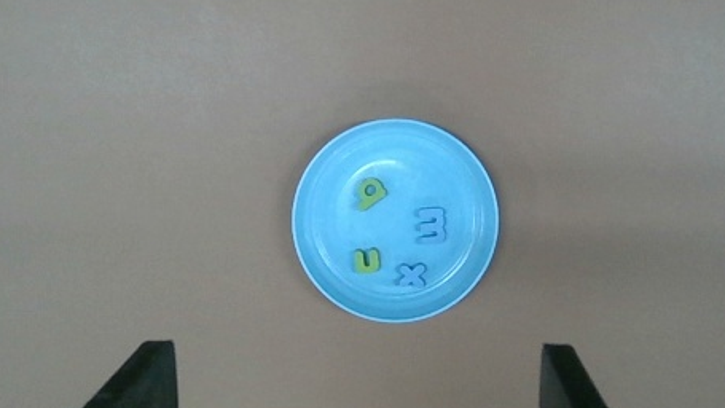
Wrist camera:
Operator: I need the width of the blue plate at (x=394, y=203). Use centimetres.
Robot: Roughly 19.9 centimetres.
